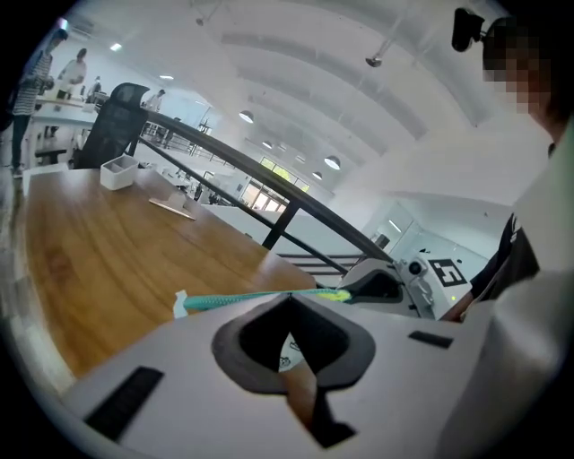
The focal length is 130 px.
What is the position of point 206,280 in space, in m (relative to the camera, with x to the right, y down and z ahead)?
(-0.187, 0.125, 0.277)

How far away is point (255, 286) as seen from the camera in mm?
356

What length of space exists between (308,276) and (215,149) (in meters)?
0.768

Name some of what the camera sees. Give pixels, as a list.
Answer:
- teal zipper [241, 299]

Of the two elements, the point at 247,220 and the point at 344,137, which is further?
the point at 344,137

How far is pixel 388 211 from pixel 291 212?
3432 millimetres

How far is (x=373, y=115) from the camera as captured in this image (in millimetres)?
2335

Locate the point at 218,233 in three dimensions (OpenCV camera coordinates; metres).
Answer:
(-0.251, 0.025, 0.465)

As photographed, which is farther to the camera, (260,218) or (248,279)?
(260,218)

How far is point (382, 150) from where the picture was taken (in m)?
3.214

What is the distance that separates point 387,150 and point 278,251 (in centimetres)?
415.7

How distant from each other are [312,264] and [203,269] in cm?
220.5

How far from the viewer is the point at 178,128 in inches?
21.74

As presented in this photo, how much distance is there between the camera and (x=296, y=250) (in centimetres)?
232.0

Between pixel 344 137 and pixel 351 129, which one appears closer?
pixel 351 129

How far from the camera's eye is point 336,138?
13.078 feet

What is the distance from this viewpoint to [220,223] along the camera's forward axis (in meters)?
0.530

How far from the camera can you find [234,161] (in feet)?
1.943
